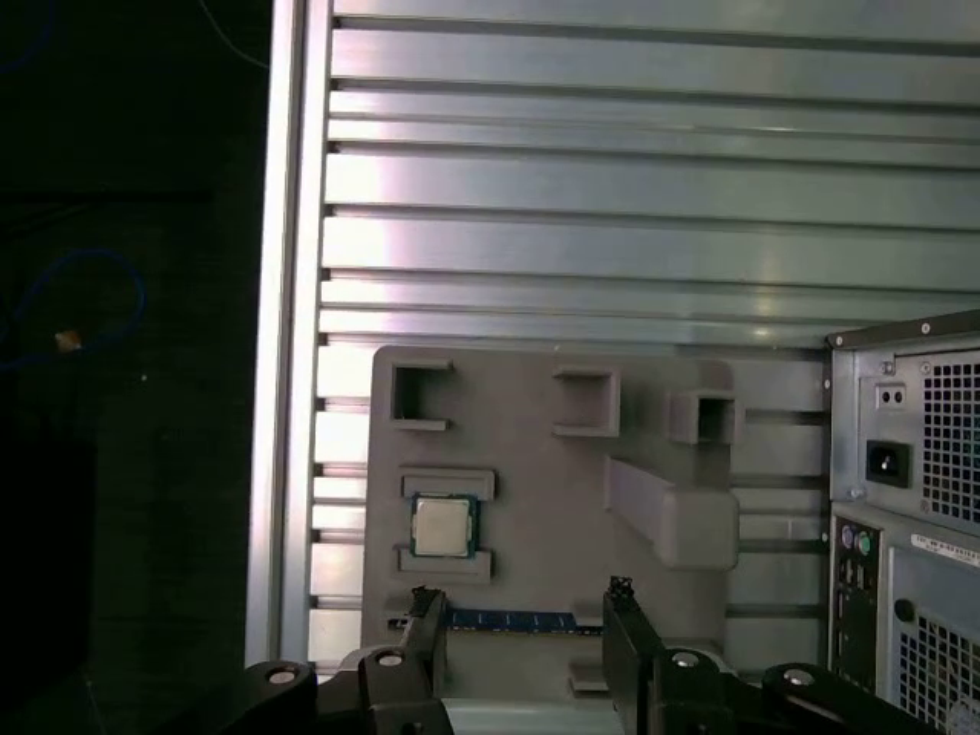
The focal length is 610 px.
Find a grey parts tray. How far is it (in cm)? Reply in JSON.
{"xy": [567, 447], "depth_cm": 36.3}
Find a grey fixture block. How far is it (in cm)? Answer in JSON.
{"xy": [689, 524], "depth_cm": 22.4}
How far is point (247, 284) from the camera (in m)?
1.211
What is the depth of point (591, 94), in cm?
37.9
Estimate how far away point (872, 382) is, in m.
0.352
